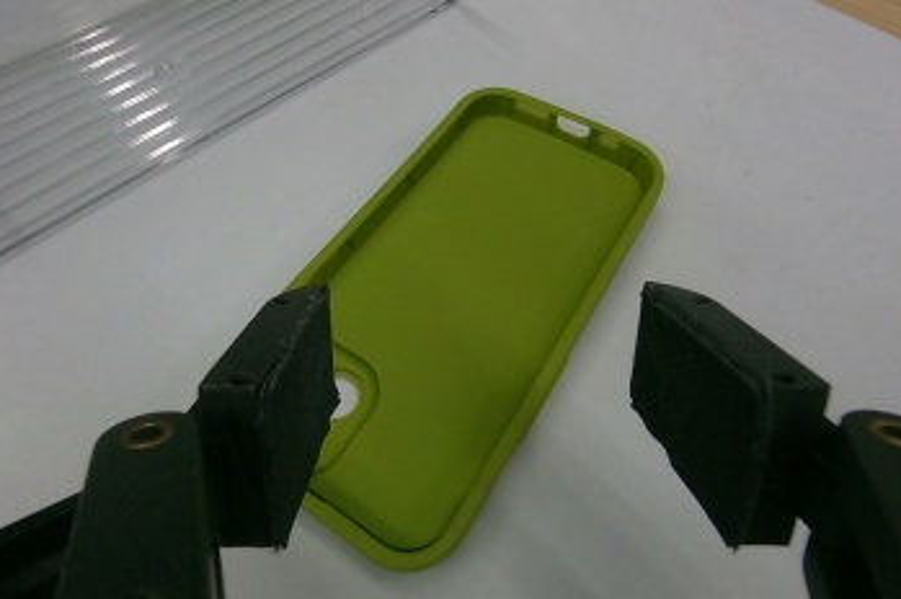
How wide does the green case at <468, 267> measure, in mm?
Approximately 76 mm.
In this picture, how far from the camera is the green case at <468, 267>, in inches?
Estimated at 6.8 in.
